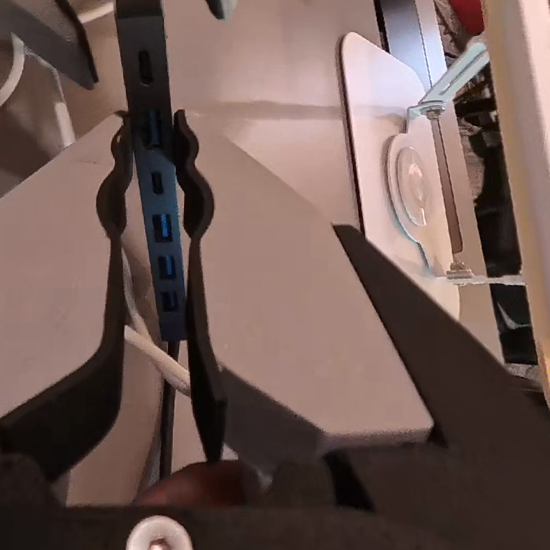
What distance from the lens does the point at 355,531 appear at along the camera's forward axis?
2.33 inches

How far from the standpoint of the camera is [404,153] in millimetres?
445

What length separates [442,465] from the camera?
7.1 centimetres

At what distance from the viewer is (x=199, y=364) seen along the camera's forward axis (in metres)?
0.078

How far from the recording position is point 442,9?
362.3 cm

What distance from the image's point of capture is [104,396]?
73mm

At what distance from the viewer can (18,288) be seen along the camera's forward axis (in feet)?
0.255

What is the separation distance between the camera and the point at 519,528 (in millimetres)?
67
